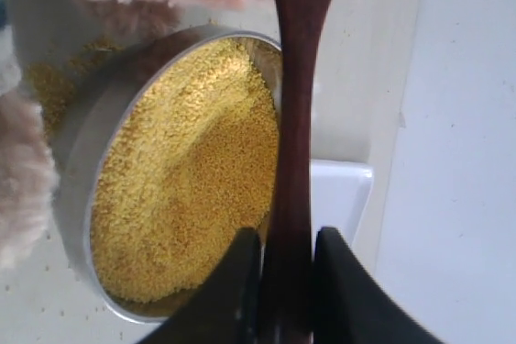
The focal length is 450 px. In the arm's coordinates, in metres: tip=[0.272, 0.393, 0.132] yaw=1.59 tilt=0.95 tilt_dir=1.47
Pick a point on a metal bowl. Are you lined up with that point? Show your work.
Metal bowl: pixel (113, 90)
Where the gripper would land if it went straight down: (74, 154)
Offset right in the image ≈ 0.013 m
Offset up in the image ≈ 0.024 m
Image right, in the arm's axes = (cos(yaw), sin(yaw)) = (cos(1.59), sin(1.59)) = (-0.019, 1.000)
Image up, in the arm's axes = (-sin(yaw), cos(yaw)) = (-1.000, -0.019)
Move = offset right × image right + offset up × image up = 0.013 × (-0.019, 1.000) + 0.024 × (-1.000, -0.019) = (-0.024, 0.013) m
Target = tip + move = (0.272, 0.393) + (-0.024, 0.013) = (0.248, 0.406) m
Length of the move = √((-0.024)² + 0.013²) = 0.027 m
Lined up (within 0.02 m)? 0.027 ≥ 0.02, so no
